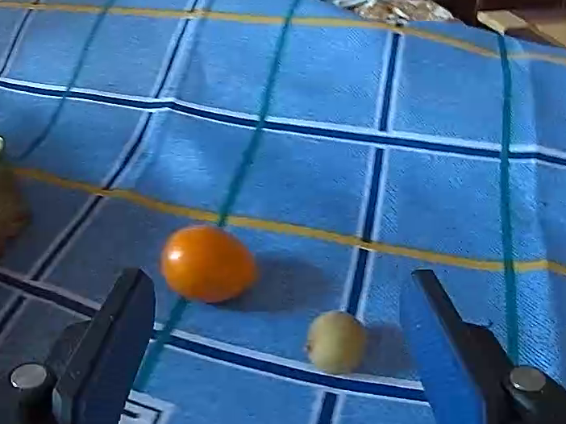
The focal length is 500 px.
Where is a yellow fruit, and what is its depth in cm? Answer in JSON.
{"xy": [338, 339], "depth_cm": 18.6}
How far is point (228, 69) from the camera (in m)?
0.34
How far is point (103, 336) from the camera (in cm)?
8.5
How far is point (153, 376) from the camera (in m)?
0.19
